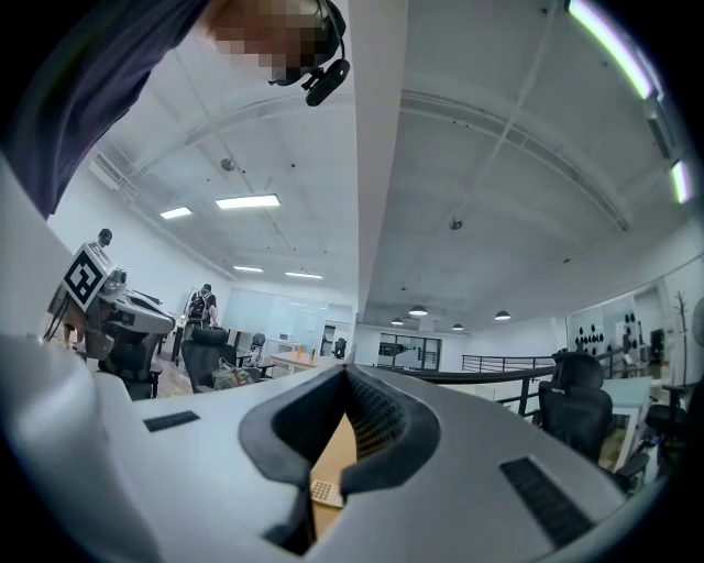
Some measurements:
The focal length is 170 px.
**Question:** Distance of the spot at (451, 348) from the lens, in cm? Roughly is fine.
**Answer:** Depth: 565cm.

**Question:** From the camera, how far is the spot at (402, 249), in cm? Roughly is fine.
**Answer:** Looks like 396cm.

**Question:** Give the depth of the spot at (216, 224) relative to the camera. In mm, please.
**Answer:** Maybe 3983mm.

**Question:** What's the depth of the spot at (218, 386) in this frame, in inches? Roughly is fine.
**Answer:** Depth: 35in.

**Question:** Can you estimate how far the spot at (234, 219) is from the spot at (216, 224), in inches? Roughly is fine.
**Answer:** I'd say 36in.

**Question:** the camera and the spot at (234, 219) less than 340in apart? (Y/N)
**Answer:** Y

